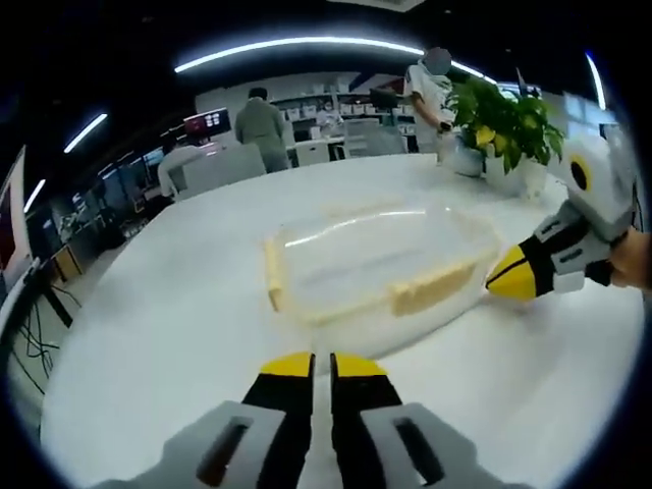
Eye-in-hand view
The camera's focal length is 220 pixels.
Which is nearer in depth, the surface at 494,308 or the surface at 322,413?
Answer:
The surface at 322,413
Which is nearest the camera out of the white table at 153,326 and the surface at 320,410?
Answer:
The surface at 320,410
